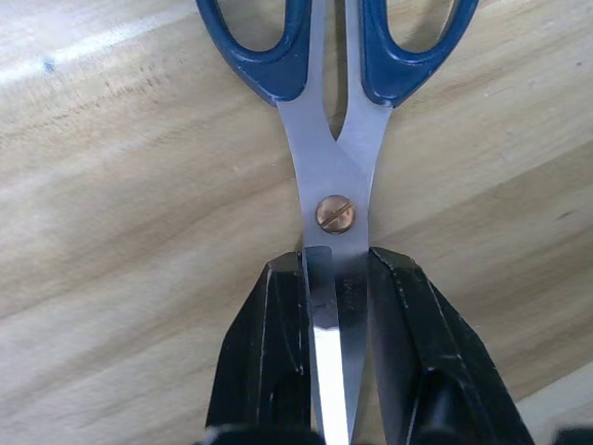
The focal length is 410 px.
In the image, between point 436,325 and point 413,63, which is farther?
point 413,63

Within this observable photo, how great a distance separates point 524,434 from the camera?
57 mm

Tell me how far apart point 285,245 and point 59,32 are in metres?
0.08

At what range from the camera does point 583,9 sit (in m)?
0.12

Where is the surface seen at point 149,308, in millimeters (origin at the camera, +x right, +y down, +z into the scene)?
(-39, 23, 109)

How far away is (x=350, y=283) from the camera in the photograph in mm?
101

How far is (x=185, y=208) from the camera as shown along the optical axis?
0.11 m

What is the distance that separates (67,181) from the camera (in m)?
0.11

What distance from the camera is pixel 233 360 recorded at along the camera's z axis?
6.8 centimetres

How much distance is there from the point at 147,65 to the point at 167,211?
0.04 meters

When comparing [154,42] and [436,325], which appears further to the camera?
[154,42]

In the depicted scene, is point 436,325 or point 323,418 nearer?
point 436,325

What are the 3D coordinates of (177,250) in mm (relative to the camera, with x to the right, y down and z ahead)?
(-32, 8, 109)

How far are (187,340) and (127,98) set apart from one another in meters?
0.07

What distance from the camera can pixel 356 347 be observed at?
0.10 m

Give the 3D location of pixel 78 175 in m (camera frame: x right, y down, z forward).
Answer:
(-0.057, -0.012, 0.107)

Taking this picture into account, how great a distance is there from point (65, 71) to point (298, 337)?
0.299 feet

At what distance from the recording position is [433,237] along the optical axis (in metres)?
0.11

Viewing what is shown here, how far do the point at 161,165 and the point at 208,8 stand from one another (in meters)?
0.04

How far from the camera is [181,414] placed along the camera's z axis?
0.11 m

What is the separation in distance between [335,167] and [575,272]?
81mm
